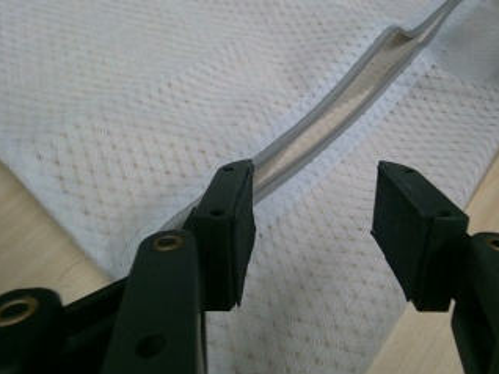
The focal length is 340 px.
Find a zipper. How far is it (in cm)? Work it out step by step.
Location: (336, 118)
Endpoints: (338, 84), (364, 111)
Apparent size = sqrt((364 - 338)^2 + (111 - 84)^2) = 37 px
Actual size: about 2.2 cm
Depth = focal length * actual size / apparent size = 340 * 2.2 / 37 = 20.2 cm
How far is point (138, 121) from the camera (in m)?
0.165
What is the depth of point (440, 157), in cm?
18.4
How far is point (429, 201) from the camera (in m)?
0.083
